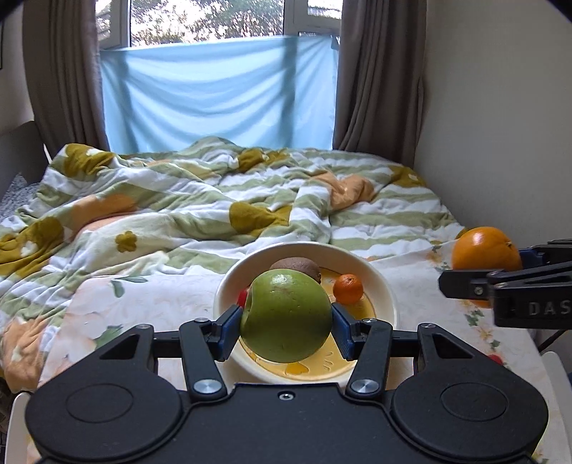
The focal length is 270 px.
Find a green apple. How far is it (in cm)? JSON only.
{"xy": [286, 316], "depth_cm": 11.8}
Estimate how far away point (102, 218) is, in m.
0.685
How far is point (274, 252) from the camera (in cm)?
33.1
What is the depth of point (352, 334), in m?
0.105
